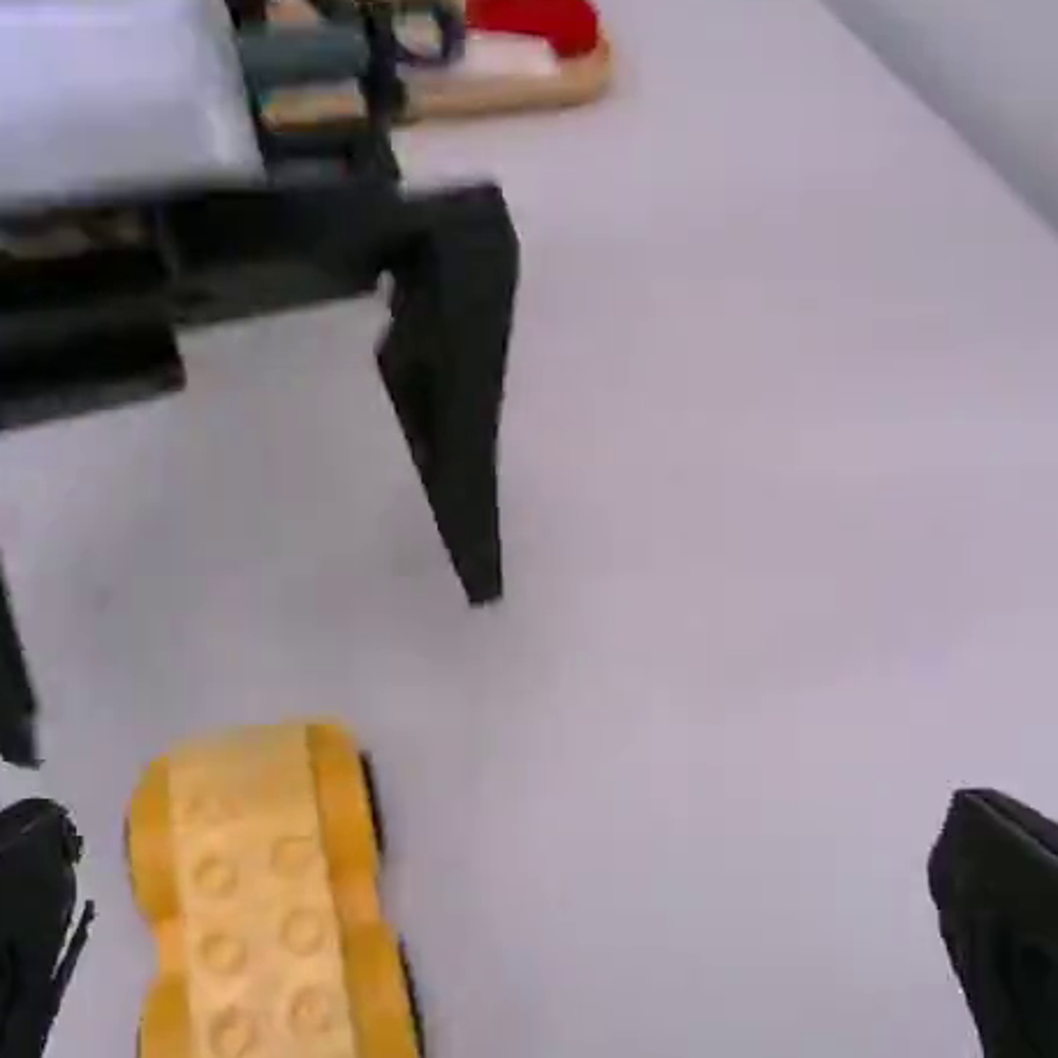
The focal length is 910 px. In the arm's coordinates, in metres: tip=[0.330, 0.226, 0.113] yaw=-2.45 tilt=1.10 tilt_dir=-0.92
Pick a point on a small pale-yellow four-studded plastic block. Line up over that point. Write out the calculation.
Small pale-yellow four-studded plastic block: pixel (253, 832)
Where the gripper would land: (460, 1040)
Error right in the image ≈ -0.049 m
Error up in the image ≈ 0.035 m
Image right, in the arm's axes = (cos(yaw), sin(yaw)) = (cos(-2.45), sin(-2.45)) = (-0.770, -0.638)
Image up, in the arm's axes = (-sin(yaw), cos(yaw)) = (0.638, -0.770)
Move = error right × image right + error up × image up = -0.049 × (-0.770, -0.638) + 0.035 × (0.638, -0.770) = (0.060, 0.004) m
New position = tip + move = (0.330, 0.226) + (0.060, 0.004) = (0.390, 0.230) m
Distance to move = √(0.060² + 0.004²) = 0.060 m
Lined up already (within 0.02 m)? 0.060 ≥ 0.02, so no
